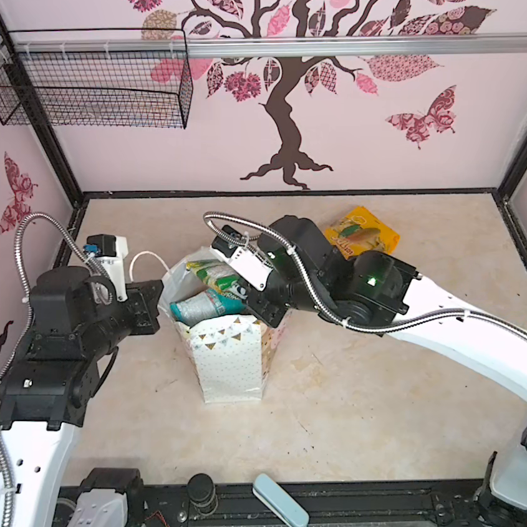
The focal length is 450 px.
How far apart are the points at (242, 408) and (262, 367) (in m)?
0.132
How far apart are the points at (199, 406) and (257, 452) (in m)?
0.140
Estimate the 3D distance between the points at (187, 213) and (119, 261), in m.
0.591
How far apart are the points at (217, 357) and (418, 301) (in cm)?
38.6
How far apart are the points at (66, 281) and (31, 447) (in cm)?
16.9
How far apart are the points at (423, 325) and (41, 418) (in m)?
0.390
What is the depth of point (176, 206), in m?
1.243
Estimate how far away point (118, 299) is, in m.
0.609
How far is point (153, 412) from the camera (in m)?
0.874
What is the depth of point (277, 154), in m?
1.190
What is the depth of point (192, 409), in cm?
87.1
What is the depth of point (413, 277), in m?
0.487
